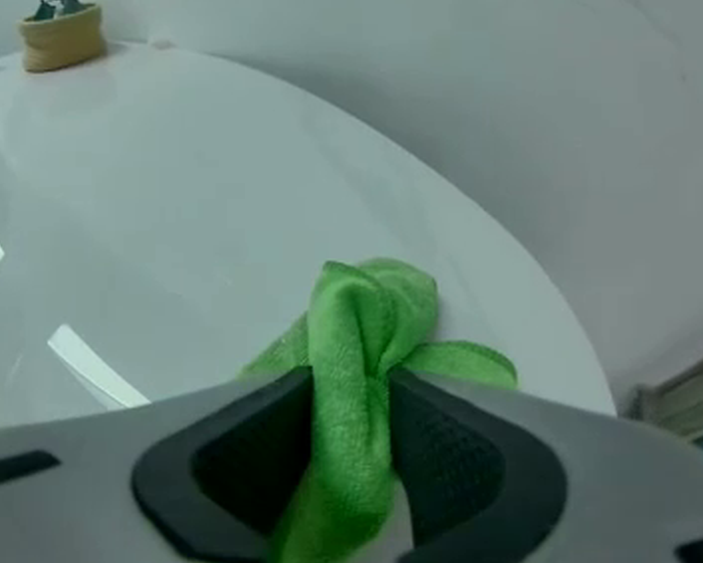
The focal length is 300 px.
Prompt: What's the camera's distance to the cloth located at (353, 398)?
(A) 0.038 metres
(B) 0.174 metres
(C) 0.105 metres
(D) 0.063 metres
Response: C

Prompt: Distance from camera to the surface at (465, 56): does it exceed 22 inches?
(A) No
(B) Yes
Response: A

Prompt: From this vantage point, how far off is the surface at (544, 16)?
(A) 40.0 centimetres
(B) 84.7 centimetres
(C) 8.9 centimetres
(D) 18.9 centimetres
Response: D

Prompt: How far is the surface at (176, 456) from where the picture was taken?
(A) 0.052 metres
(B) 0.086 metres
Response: A

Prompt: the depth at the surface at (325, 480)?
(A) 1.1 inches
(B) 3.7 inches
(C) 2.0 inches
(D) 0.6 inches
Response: B

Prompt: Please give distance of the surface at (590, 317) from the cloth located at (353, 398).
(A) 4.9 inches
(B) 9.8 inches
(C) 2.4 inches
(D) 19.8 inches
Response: D

